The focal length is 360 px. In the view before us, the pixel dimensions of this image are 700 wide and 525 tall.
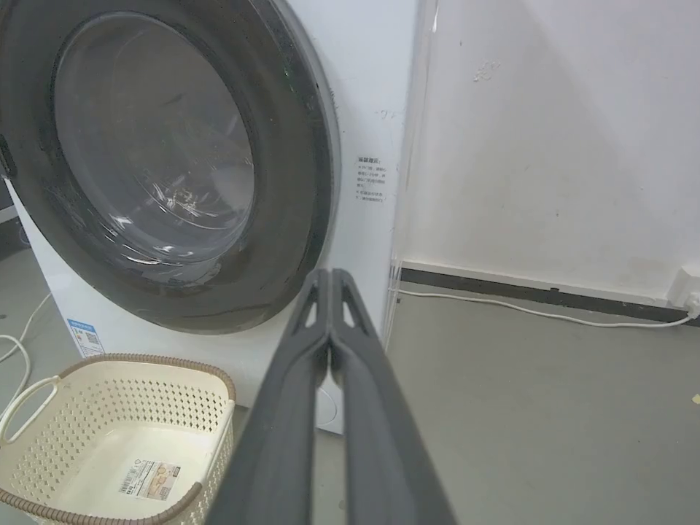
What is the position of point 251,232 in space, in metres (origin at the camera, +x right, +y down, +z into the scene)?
(-0.112, -0.034, 0.395)

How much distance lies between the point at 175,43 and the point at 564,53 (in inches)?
28.42

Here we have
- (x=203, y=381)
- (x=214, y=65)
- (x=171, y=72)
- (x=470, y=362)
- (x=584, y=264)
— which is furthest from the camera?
(x=584, y=264)

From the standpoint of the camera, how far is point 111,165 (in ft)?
1.596

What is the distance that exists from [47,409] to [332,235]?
50.9 cm

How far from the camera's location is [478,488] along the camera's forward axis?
0.570 meters

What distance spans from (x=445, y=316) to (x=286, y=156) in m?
0.711

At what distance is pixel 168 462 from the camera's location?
55.4cm

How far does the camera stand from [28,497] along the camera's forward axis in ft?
1.412

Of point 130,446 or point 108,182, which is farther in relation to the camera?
point 130,446

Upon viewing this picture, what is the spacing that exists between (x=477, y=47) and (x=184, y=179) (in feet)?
2.110

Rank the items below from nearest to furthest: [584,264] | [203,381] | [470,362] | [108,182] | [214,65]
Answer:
1. [214,65]
2. [108,182]
3. [203,381]
4. [470,362]
5. [584,264]

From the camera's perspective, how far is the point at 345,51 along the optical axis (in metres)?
0.318

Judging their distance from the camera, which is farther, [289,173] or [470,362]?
[470,362]

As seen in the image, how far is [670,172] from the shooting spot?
0.784 meters

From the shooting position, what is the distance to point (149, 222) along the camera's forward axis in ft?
1.717

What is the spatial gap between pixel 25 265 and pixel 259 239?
1.165 meters

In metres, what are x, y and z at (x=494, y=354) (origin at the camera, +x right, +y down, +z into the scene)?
(0.324, 0.206, 0.828)

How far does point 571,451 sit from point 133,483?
0.729 meters

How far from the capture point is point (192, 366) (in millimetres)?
548

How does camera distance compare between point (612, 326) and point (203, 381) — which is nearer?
point (203, 381)

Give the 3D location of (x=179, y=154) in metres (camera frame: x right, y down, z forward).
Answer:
(-0.228, -0.144, 0.457)

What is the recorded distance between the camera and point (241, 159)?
43.2 cm
